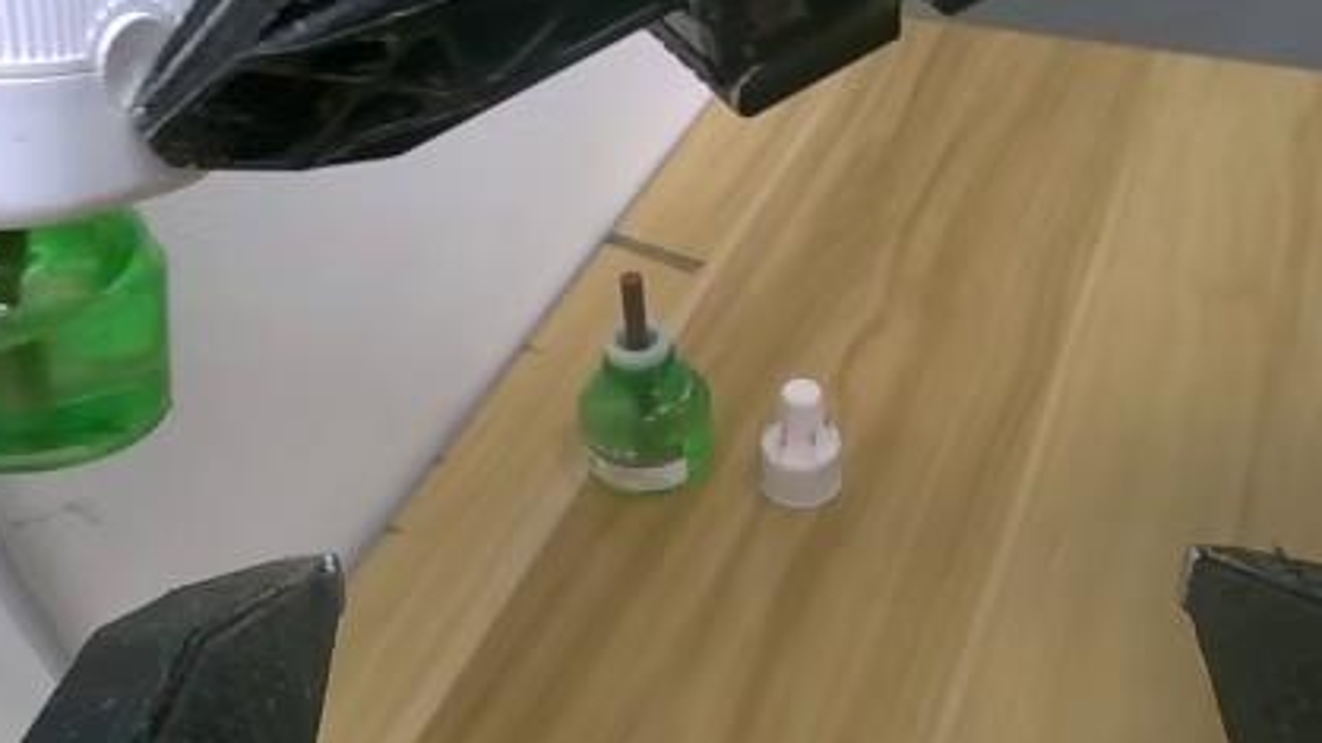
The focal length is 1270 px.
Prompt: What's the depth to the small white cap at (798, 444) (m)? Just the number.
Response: 0.410

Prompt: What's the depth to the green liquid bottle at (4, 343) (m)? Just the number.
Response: 0.159

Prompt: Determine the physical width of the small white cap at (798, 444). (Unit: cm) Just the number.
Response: 2.6

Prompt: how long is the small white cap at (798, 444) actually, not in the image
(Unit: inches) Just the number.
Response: 1.7

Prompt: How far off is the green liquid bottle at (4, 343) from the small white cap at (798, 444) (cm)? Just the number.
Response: 28.1

